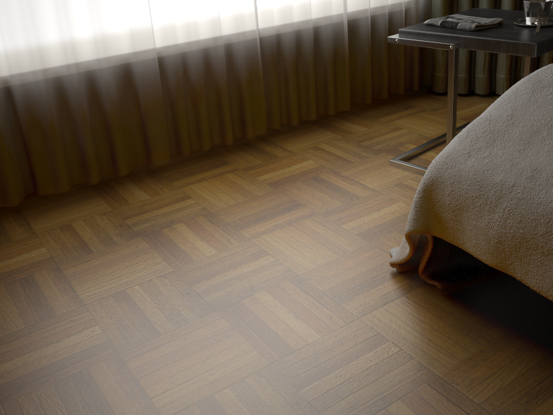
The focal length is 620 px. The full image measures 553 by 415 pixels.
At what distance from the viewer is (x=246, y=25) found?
2478mm

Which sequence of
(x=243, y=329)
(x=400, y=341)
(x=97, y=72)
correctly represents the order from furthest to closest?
(x=97, y=72) → (x=243, y=329) → (x=400, y=341)

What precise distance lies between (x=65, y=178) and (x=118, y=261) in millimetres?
546

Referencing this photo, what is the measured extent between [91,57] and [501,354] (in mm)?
1672

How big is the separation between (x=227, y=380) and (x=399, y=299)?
49 centimetres

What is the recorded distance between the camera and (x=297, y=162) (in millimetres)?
2480

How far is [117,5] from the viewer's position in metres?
2.22

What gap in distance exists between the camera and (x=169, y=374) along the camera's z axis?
4.66 feet

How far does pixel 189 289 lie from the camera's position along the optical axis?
67.8 inches

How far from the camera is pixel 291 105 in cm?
273

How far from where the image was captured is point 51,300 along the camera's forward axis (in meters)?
1.73

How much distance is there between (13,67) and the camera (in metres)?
2.08

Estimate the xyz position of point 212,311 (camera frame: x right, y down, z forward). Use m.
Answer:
(-0.16, 0.26, 1.62)

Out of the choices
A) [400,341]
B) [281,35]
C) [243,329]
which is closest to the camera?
[400,341]

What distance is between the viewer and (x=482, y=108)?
2894 mm

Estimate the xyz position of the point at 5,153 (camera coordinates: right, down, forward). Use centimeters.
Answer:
(-92, -18, 213)

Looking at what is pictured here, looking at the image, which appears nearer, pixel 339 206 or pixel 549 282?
pixel 549 282

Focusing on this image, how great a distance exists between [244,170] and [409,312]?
1094 millimetres

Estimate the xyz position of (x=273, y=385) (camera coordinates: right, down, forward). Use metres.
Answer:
(-0.01, 0.38, 1.36)

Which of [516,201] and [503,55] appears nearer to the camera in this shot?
[516,201]

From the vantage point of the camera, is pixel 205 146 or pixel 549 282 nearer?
pixel 549 282

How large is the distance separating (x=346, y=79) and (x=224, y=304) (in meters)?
1.53

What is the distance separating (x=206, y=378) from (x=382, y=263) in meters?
0.61
